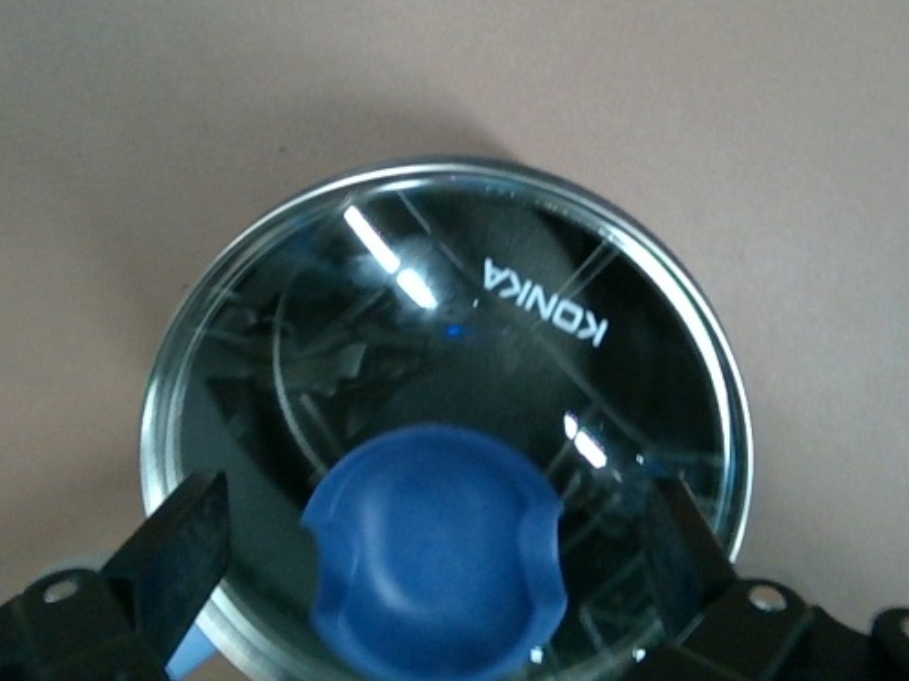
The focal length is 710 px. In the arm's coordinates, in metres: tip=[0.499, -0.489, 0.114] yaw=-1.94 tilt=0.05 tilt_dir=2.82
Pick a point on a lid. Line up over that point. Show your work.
Lid: at (474, 295)
Going straight down, the gripper lands at: (438, 517)
Error right in the image: about 0.009 m
Error up in the image: about 0.044 m
Image right, in the arm's axes = (cos(yaw), sin(yaw)) = (cos(-1.94), sin(-1.94)) = (-0.361, -0.933)
Image up, in the arm's axes = (-sin(yaw), cos(yaw)) = (0.933, -0.361)
Move = error right * image right + error up * image up = 0.009 * (-0.361, -0.933) + 0.044 * (0.933, -0.361) = (0.038, -0.024) m
Target = tip + move = (0.499, -0.489) + (0.038, -0.024) = (0.537, -0.513) m
Distance to move = sqrt(0.038^2 + (-0.024)^2) = 0.045 m
Lined up before the move (within 0.02 m)? 0.045 >= 0.02, so no
